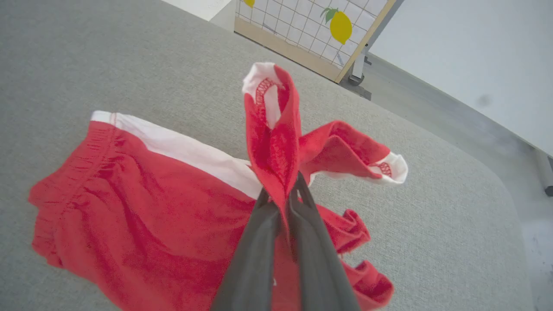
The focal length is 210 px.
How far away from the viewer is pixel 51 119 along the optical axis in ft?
0.650

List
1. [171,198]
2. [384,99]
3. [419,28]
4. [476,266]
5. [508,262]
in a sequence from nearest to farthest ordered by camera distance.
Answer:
[171,198]
[476,266]
[508,262]
[419,28]
[384,99]

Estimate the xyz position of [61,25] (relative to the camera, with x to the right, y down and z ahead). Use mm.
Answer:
(-264, -159, 247)

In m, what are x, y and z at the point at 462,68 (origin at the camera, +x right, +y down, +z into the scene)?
(0.714, -0.329, 0.794)

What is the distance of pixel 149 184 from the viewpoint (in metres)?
0.177

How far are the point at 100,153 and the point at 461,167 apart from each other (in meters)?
0.471

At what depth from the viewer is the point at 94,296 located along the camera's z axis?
0.519ft

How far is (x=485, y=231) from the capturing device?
29.0 cm

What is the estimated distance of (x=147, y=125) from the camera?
19.0 cm

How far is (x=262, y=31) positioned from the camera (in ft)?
2.671

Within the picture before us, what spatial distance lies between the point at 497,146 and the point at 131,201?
141.5 centimetres

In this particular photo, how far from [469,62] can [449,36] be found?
13.7 centimetres

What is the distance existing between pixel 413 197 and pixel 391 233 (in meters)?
0.067

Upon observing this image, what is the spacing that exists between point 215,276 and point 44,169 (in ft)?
0.586

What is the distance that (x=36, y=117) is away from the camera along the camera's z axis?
0.640 feet

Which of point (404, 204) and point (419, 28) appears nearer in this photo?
point (404, 204)

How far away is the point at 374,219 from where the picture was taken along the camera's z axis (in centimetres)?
24.3

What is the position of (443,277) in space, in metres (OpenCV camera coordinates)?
(0.191, 0.142, 0.238)

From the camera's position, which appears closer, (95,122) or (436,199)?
(95,122)

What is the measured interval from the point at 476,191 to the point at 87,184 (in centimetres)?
48.6

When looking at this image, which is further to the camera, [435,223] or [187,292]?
[435,223]

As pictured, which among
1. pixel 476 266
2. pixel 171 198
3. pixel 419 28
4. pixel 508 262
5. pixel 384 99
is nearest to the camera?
pixel 171 198

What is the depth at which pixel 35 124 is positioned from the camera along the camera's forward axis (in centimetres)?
19.3
